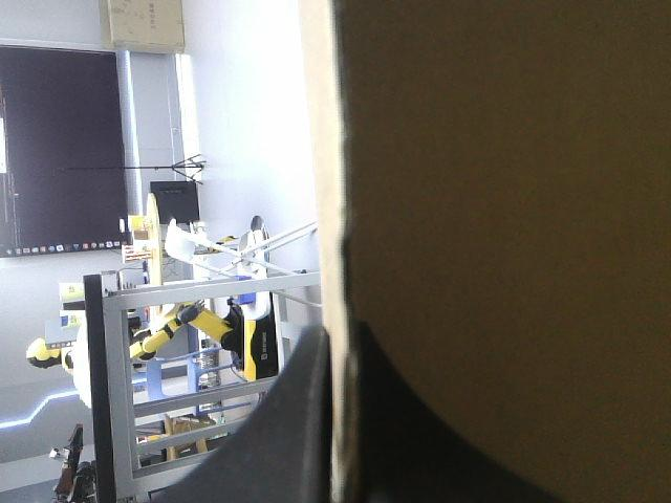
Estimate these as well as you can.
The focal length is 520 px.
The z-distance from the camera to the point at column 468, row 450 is seven centimetres.
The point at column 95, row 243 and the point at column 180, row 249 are two hundred sixty-nine centimetres apart.
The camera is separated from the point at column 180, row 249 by two hundred fifty-two centimetres.
